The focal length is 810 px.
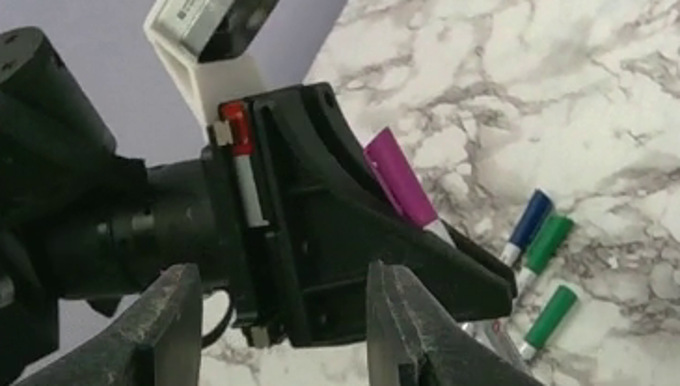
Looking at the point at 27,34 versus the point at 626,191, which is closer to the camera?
the point at 27,34

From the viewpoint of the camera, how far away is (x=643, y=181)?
19.66 inches

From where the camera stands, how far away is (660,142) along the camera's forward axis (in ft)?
1.655

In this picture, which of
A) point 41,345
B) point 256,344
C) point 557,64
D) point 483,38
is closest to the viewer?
point 256,344

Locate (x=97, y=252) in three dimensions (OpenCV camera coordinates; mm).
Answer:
(-100, 25, 333)

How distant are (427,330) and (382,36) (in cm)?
72.1

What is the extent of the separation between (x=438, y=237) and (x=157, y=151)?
576mm

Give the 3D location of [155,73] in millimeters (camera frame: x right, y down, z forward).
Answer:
(-191, -123, 830)

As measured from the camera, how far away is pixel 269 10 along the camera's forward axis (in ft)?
1.058

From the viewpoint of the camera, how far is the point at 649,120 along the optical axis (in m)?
0.519

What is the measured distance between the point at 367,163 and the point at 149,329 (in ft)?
0.773

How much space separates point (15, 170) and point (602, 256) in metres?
0.343

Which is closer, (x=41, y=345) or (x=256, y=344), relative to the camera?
(x=256, y=344)

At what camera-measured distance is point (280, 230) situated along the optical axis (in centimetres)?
31.0

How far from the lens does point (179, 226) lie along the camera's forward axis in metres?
0.326

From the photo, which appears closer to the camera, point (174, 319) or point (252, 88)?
point (174, 319)

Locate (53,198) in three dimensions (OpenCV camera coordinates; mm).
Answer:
(-116, 2, 323)

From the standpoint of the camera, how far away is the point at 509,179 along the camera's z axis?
58.3 centimetres

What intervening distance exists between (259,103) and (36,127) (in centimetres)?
8.8

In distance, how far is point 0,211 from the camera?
1.056 ft

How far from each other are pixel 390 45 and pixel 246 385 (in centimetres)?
34.6

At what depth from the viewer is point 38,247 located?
13.18 inches

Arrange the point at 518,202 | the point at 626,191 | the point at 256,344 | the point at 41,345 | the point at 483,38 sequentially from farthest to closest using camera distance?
the point at 483,38, the point at 518,202, the point at 626,191, the point at 41,345, the point at 256,344
